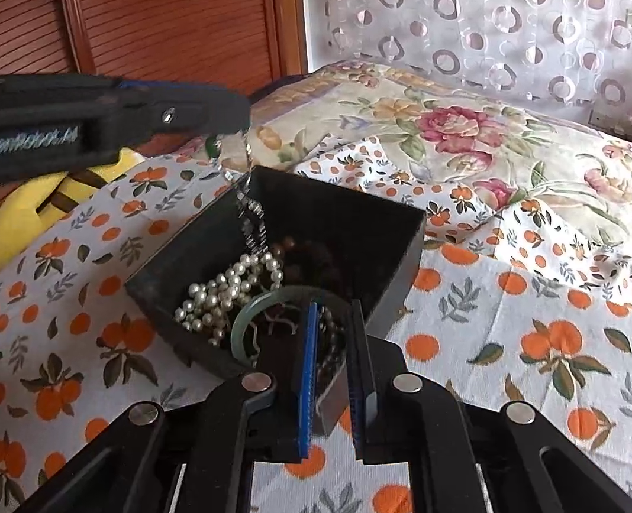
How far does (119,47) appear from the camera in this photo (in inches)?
27.54

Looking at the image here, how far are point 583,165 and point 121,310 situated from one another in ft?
3.464

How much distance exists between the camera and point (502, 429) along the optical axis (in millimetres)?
66

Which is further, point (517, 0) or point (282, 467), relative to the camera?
point (517, 0)

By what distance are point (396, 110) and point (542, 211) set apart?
679 mm

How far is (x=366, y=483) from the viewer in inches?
6.03

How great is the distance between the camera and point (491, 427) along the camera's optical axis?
0.070 m

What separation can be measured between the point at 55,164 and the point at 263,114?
951 millimetres

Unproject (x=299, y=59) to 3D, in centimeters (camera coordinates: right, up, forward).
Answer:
(-11.5, 122.6, 204.1)

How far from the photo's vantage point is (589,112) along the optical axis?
1393 millimetres

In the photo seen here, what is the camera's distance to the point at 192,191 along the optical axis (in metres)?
0.344

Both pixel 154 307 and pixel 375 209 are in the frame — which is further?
pixel 375 209

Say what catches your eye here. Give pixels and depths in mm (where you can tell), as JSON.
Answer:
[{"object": "pearl strand", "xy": [224, 290]}, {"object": "black box", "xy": [393, 255]}, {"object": "thin glittering chain", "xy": [253, 220]}, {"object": "pale jade bangle", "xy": [265, 314]}, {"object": "orange-print cloth", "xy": [568, 355], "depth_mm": 181}]

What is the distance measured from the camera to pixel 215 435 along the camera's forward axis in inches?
2.56

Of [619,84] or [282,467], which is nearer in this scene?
[282,467]

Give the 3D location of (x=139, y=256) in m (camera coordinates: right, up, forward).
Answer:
(-0.149, -0.003, 0.283)

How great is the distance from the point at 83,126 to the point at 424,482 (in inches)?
4.21

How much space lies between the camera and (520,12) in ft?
4.206
